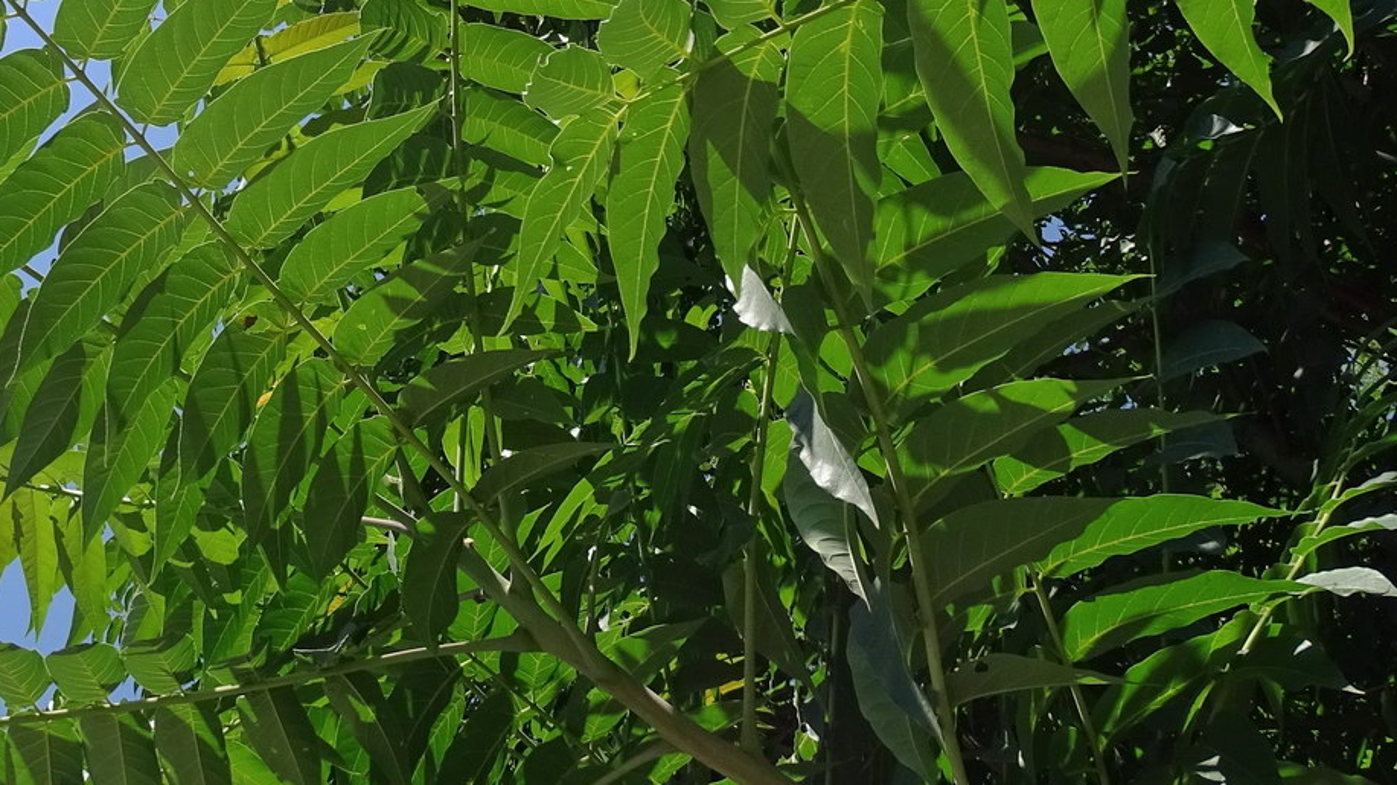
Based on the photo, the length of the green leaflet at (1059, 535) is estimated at 119 mm.
